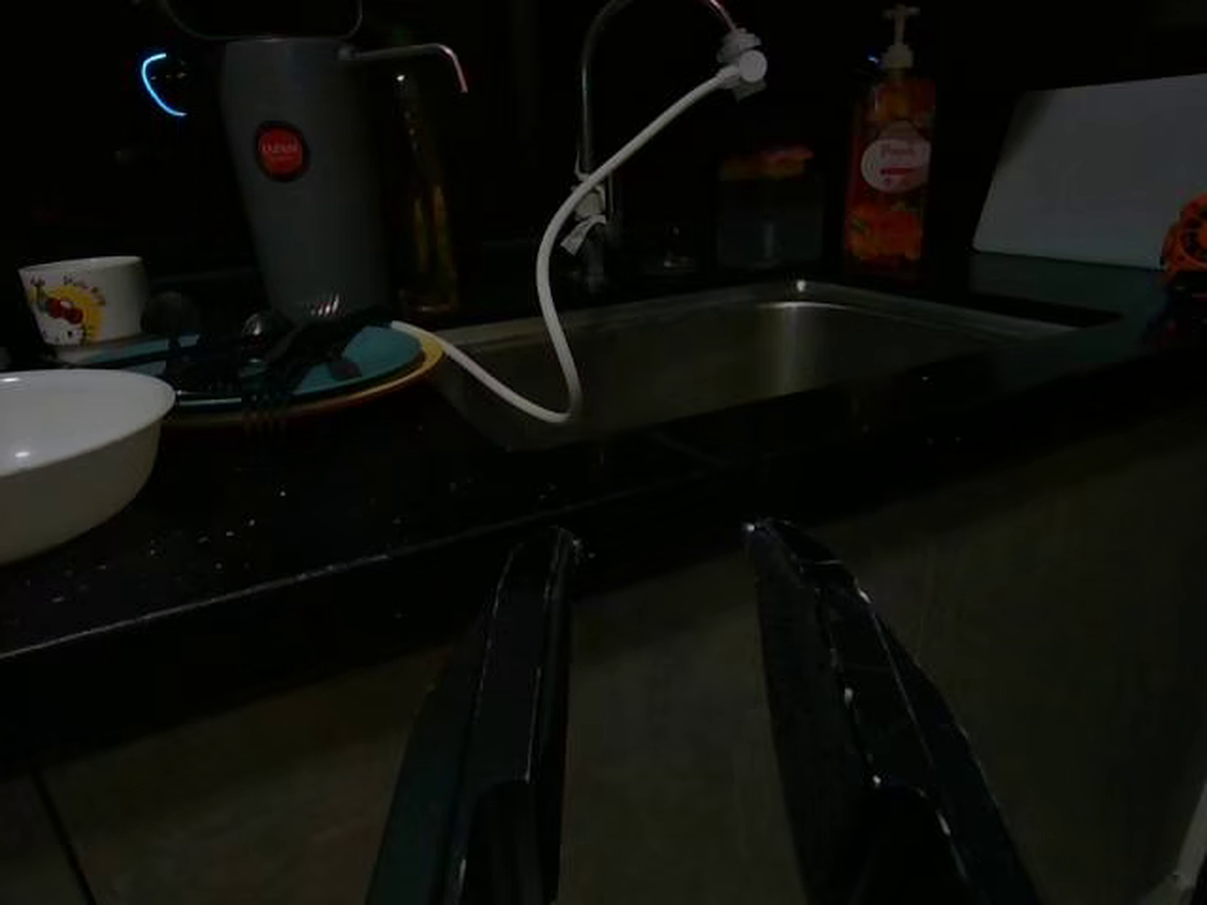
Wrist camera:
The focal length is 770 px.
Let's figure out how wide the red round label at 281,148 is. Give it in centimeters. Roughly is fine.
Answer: Probably around 4 cm.
